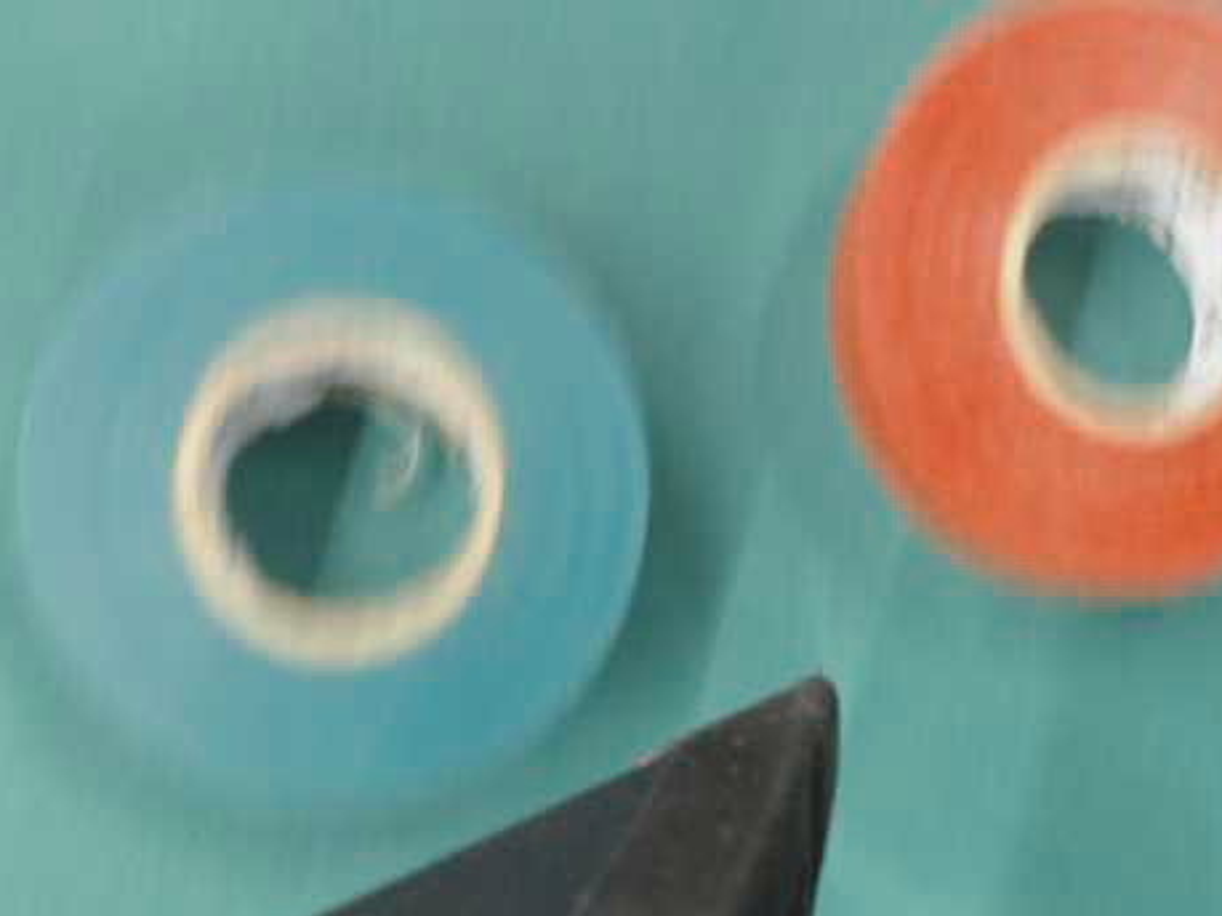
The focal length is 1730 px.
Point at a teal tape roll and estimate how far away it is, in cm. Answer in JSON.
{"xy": [275, 304], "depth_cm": 20.2}
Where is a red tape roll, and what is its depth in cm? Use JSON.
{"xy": [1180, 118], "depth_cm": 22.3}
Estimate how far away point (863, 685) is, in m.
0.232
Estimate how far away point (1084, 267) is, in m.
0.239
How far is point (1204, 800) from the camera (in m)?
0.240
